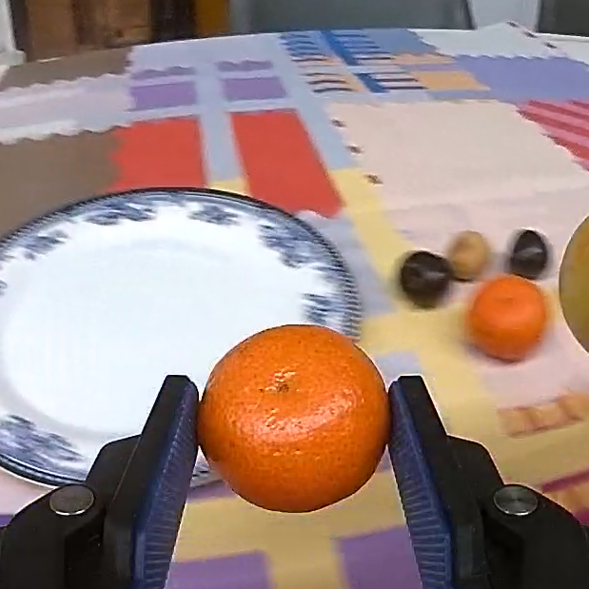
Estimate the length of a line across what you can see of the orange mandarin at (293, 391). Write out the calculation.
Actual size ≈ 3.9 cm
Edge pixels: (293, 324), (293, 514)
Size in the image = 514 − 324 = 190 px
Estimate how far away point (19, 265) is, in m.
0.314
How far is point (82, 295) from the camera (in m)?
0.301
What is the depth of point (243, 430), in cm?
10.8
